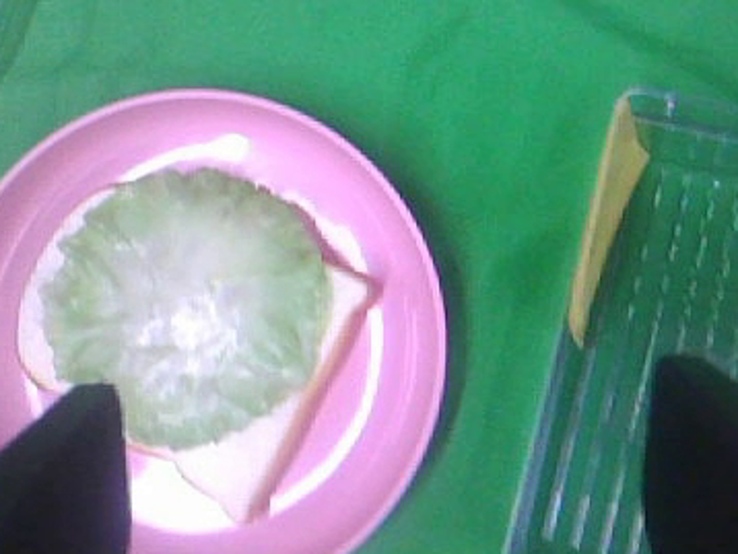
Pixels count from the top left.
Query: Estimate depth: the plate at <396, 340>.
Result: 17.0 inches
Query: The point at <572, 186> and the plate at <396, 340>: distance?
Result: 4.0 inches
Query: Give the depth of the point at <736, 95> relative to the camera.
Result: 17.2 inches
